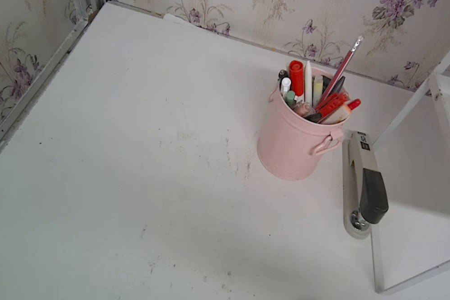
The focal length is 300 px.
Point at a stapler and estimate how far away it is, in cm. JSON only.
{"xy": [367, 206], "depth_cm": 37.2}
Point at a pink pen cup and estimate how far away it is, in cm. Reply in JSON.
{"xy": [295, 142], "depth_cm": 36.8}
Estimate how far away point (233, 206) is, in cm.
39.1
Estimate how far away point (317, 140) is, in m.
0.361
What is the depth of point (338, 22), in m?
0.561
